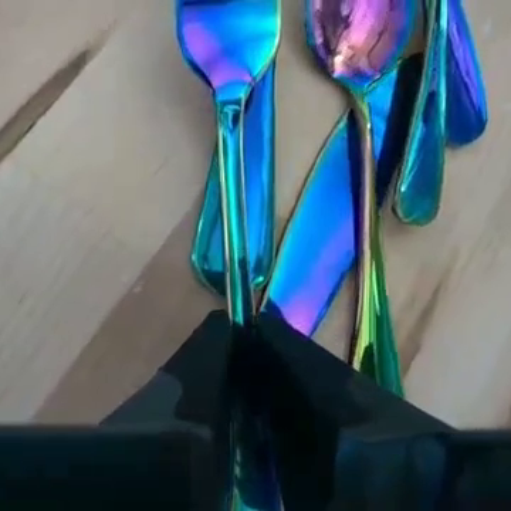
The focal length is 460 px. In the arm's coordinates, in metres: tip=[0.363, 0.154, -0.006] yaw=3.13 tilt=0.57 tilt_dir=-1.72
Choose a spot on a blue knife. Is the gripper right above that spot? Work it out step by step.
Blue knife: pixel (314, 243)
Where the gripper would land: (242, 333)
Error right in the image ≈ 0.016 m
Error up in the image ≈ 0.021 m
Image right, in the arm's axes = (cos(yaw), sin(yaw)) = (cos(3.13), sin(3.13)) = (-1.000, 0.012)
Image up, in the arm's axes = (-sin(yaw), cos(yaw)) = (-0.012, -1.000)
Move = error right × image right + error up × image up = 0.016 × (-1.000, 0.012) + 0.021 × (-0.012, -1.000) = (-0.016, -0.021) m
New position = tip + move = (0.363, 0.154) + (-0.016, -0.021) = (0.347, 0.133) m
Length of the move = √((-0.016)² + (-0.021)²) = 0.026 m
Lined up (within 0.02 m)? 0.026 ≥ 0.02, so no
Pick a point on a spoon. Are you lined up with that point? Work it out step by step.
Spoon: pixel (361, 57)
Where the gripper would land: (242, 333)
Error right in the image ≈ 0.029 m
Error up in the image ≈ 0.069 m
Image right, in the arm's axes = (cos(yaw), sin(yaw)) = (cos(3.13), sin(3.13)) = (-1.000, 0.012)
Image up, in the arm's axes = (-sin(yaw), cos(yaw)) = (-0.012, -1.000)
Move = error right × image right + error up × image up = 0.029 × (-1.000, 0.012) + 0.069 × (-0.012, -1.000) = (-0.030, -0.069) m
New position = tip + move = (0.363, 0.154) + (-0.030, -0.069) = (0.333, 0.085) m
Length of the move = √((-0.030)² + (-0.069)²) = 0.075 m
Lined up (within 0.02 m)? 0.075 ≥ 0.02, so no
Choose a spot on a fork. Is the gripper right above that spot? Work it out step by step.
Fork: pixel (227, 85)
Where the gripper would land: (242, 333)
Error right in the image ≈ -0.007 m
Error up in the image ≈ 0.055 m
Image right, in the arm's axes = (cos(yaw), sin(yaw)) = (cos(3.13), sin(3.13)) = (-1.000, 0.012)
Image up, in the arm's axes = (-sin(yaw), cos(yaw)) = (-0.012, -1.000)
Move = error right × image right + error up × image up = -0.007 × (-1.000, 0.012) + 0.055 × (-0.012, -1.000) = (0.006, -0.055) m
New position = tip + move = (0.363, 0.154) + (0.006, -0.055) = (0.369, 0.099) m
Length of the move = √(0.006² + (-0.055)²) = 0.055 m
Lined up (within 0.02 m)? 0.055 ≥ 0.02, so no
